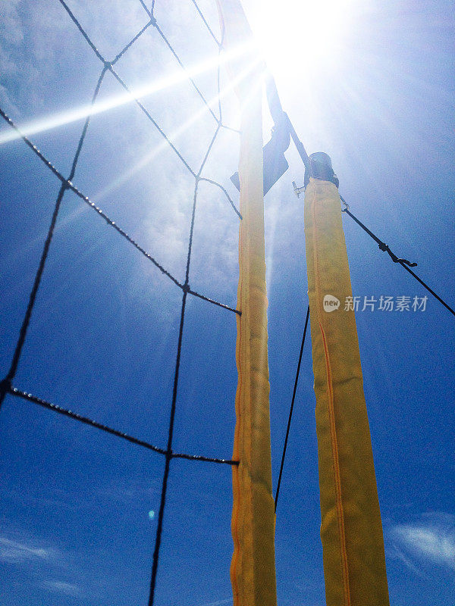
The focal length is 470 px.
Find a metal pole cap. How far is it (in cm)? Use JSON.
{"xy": [321, 168], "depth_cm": 79.0}
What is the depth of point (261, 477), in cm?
51.8
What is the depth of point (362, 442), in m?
0.57
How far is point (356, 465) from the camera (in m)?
0.56
